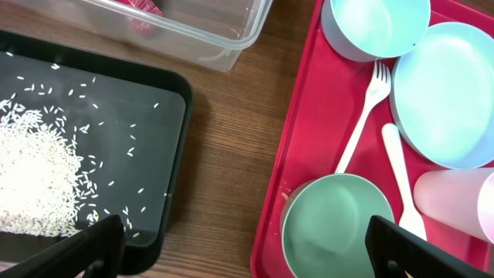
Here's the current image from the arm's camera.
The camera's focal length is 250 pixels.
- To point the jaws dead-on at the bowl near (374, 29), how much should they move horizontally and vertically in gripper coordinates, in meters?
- The alignment correction needed for the bowl near (374, 29) in the tool frame is 0.159 m right and 0.059 m up.
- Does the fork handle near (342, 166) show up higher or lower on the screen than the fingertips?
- The fork handle near (342, 166) is higher in the 2D image.
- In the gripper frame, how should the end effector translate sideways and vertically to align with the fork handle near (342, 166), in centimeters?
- The in-plane displacement from the gripper axis to the fork handle near (342, 166) amounts to 11.1 cm right and 8.3 cm down.
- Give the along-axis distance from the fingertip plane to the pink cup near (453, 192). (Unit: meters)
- The pink cup near (453, 192): 0.135 m.
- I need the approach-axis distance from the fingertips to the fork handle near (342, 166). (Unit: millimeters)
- That'd be 177 mm.
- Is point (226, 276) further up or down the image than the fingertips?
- Point (226, 276) is further down in the image.
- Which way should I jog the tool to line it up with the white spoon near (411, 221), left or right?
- That's right.
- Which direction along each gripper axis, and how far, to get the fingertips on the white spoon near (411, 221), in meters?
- You'd move 0.199 m right, 0.148 m down and 0.156 m forward.
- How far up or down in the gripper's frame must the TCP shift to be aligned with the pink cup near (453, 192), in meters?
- The gripper's vertical error to the pink cup near (453, 192), expressed in its own frame, is 0.089 m down.
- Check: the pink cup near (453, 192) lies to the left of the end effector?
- No.
